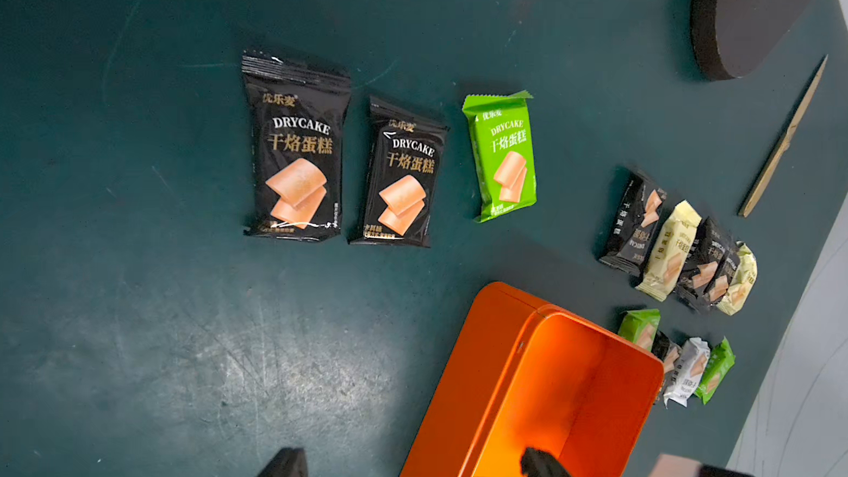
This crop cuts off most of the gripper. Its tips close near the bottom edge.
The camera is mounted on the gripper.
Does the green cookie packet at (640, 324) lie left or right of the jaws?
Answer: I'm going with right.
How far in the gripper's pointing direction does the green cookie packet at (640, 324) lie beyond the fingertips? Use meters.
Answer: That'd be 0.23 meters.
